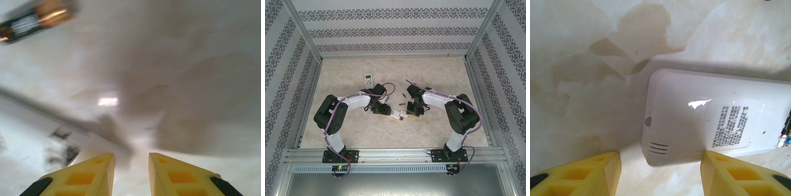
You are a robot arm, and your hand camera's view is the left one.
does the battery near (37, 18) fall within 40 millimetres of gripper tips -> nope
